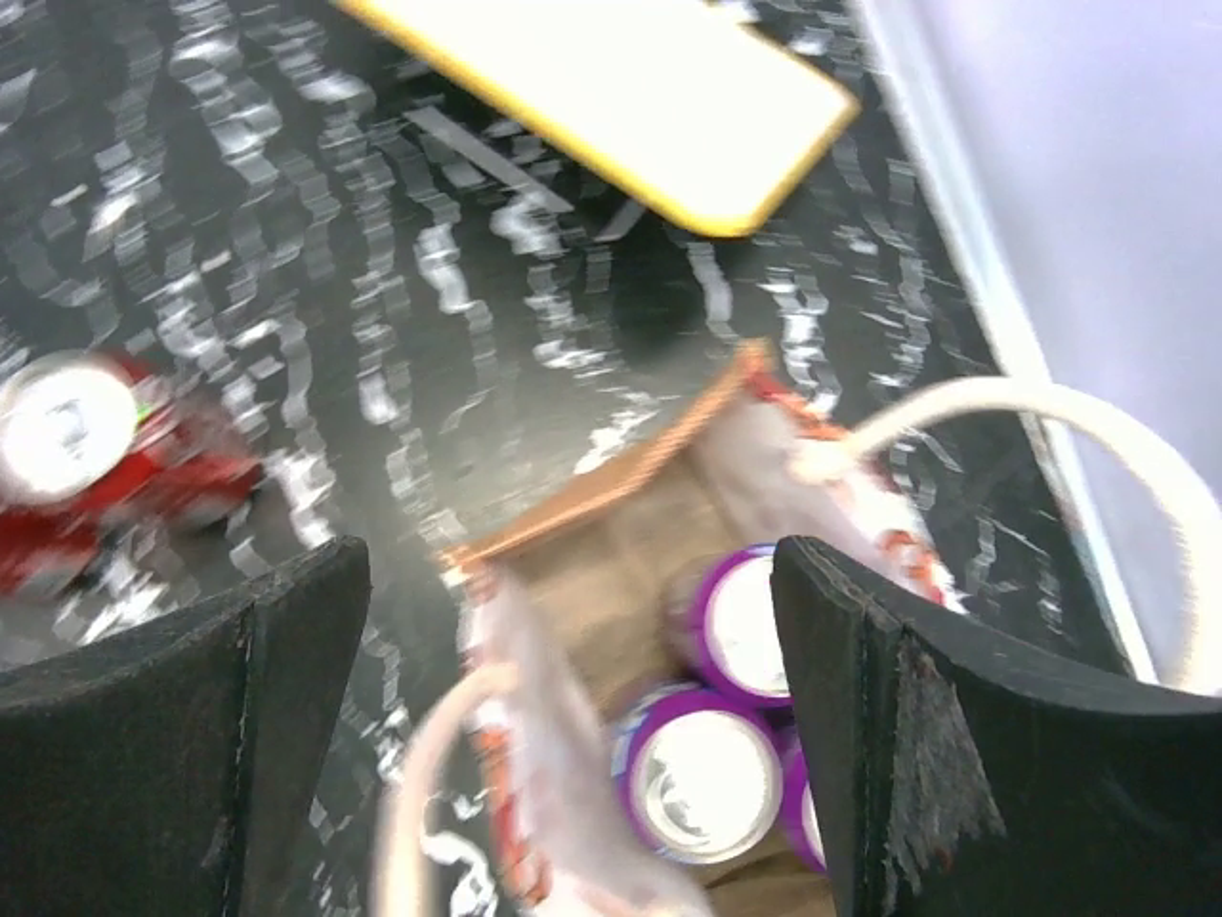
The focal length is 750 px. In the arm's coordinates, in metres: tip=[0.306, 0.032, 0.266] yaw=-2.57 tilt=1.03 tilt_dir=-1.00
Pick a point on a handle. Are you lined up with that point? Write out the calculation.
Handle: at (1180, 495)
Where the gripper would land if it went straight down: (580, 568)
Gap right in the image ~ 0.144 m
Gap up in the image ~ 0.013 m
Image right, in the arm's axes = (cos(yaw), sin(yaw)) = (cos(-2.57), sin(-2.57)) = (-0.841, -0.541)
Image up, in the arm's axes = (-sin(yaw), cos(yaw)) = (0.541, -0.841)
Move = gap right * image right + gap up * image up = 0.144 * (-0.841, -0.541) + 0.013 * (0.541, -0.841) = (-0.114, -0.089) m
Goal = tip + move = (0.306, 0.032) + (-0.114, -0.089) = (0.192, -0.057) m
Distance to move = sqrt((-0.114)**2 + (-0.089)**2) = 0.145 m
Lined up (within 0.02 m)? 0.145 >= 0.02, so no
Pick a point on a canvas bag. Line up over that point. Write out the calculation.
Canvas bag: at (749, 469)
Where the gripper would land if it went straight down: (580, 568)
Gap right in the image ~ 0.075 m
Gap up in the image ~ 0.043 m
Image right, in the arm's axes = (cos(yaw), sin(yaw)) = (cos(-2.57), sin(-2.57)) = (-0.841, -0.541)
Image up, in the arm's axes = (-sin(yaw), cos(yaw)) = (0.541, -0.841)
Move = gap right * image right + gap up * image up = 0.075 * (-0.841, -0.541) + 0.043 * (0.541, -0.841) = (-0.040, -0.077) m
Goal = tip + move = (0.306, 0.032) + (-0.040, -0.077) = (0.266, -0.045) m
Distance to move = sqrt((-0.040)**2 + (-0.077)**2) = 0.087 m
Lined up already (within 0.02 m)? 0.087 >= 0.02, so no
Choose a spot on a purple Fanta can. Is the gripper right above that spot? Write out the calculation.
Purple Fanta can: at (799, 826)
Where the gripper would land if it went straight down: (580, 568)
Gap right in the image ~ 0.084 m
Gap up in the image ~ -0.099 m
Image right, in the arm's axes = (cos(yaw), sin(yaw)) = (cos(-2.57), sin(-2.57)) = (-0.841, -0.541)
Image up, in the arm's axes = (-sin(yaw), cos(yaw)) = (0.541, -0.841)
Move = gap right * image right + gap up * image up = 0.084 * (-0.841, -0.541) + (-0.099) * (0.541, -0.841) = (-0.124, 0.038) m
Goal = tip + move = (0.306, 0.032) + (-0.124, 0.038) = (0.182, 0.070) m
Distance to move = sqrt((-0.124)**2 + 0.038**2) = 0.130 m
Lined up (within 0.02 m)? 0.130 >= 0.02, so no
